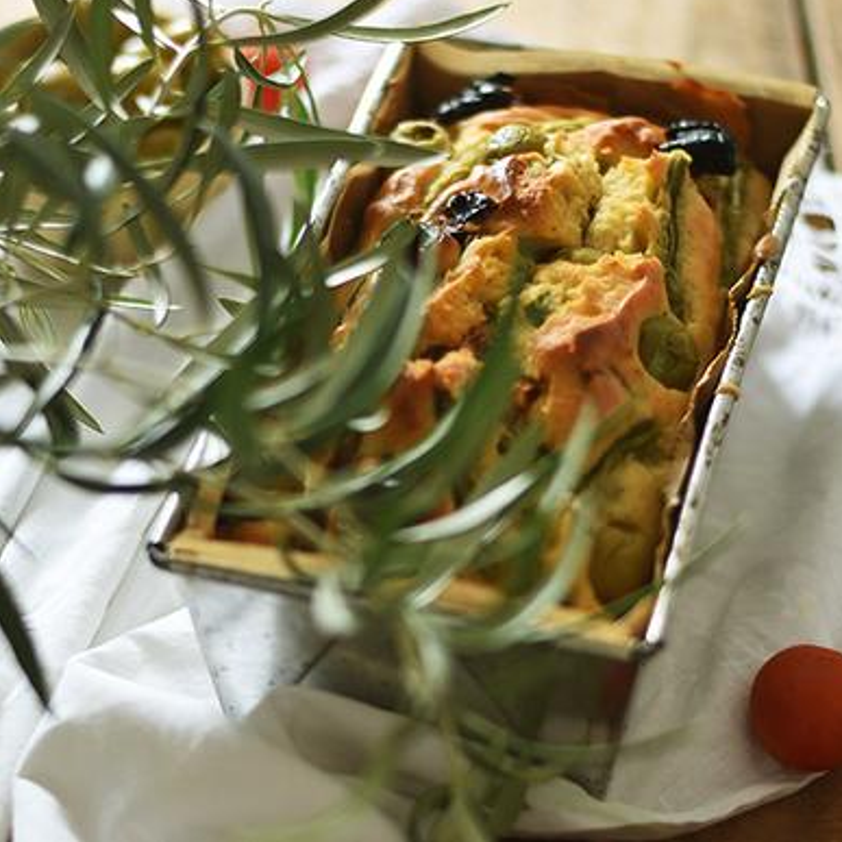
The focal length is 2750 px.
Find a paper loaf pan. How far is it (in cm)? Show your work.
Pixel: (575, 662)
Opposite edges: (366, 701), (679, 68)
Span in pixels = √((679 - 366)² + (701 - 68)²) = 706 px
True span ≈ 17.6 cm
Depth = focal length · true span / span in pixels = 2750 · 17.6 / 706 = 68.6 cm
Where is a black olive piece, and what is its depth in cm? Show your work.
Pixel: (477, 98)
Opposite edges: (434, 116), (510, 83)
Span in pixels = √((510 - 434)² + (116 - 83)²) = 83 px
True span ≈ 2.4 cm
Depth = focal length · true span / span in pixels = 2750 · 2.4 / 83 = 79.5 cm
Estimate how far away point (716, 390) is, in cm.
70.1
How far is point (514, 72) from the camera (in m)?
0.814
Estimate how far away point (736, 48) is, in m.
0.941
